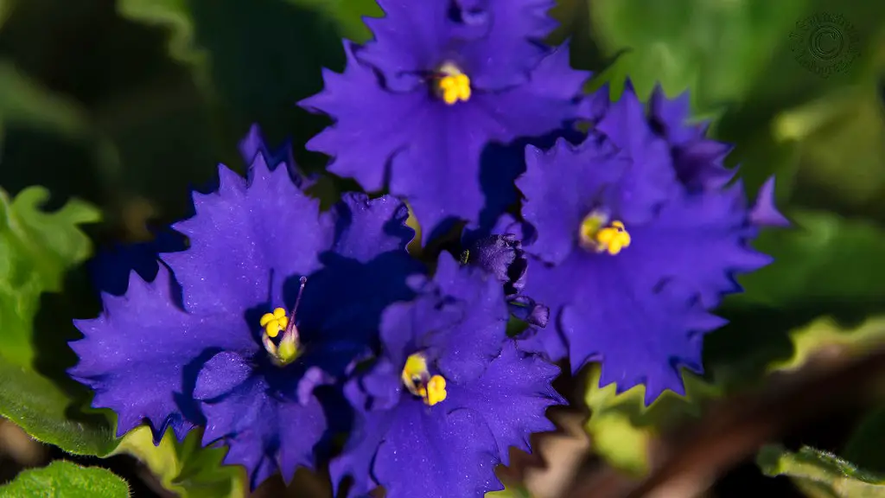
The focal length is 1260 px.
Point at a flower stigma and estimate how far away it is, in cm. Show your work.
Pixel: (288, 329)
Edge pixels: (276, 364), (302, 277)
Apparent size = sqrt((302 - 276)**2 + (364 - 277)**2) = 91 px
True size ~ 1.2 cm
Distance from the camera = focal length * true size / apparent size = 1260 * 1.2 / 91 = 16.6 cm
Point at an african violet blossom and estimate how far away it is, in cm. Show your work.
Pixel: (249, 319)
Edge pixels: (118, 425), (397, 202)
Apparent size = sqrt((397 - 118)**2 + (425 - 202)**2) = 357 px
True size ~ 4.7 cm
Distance from the camera = focal length * true size / apparent size = 1260 * 4.7 / 357 = 16.6 cm
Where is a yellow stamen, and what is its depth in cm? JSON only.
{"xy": [423, 380], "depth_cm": 16.0}
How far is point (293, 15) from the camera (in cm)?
21.8
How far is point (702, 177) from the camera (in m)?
0.193
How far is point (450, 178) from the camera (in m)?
0.175
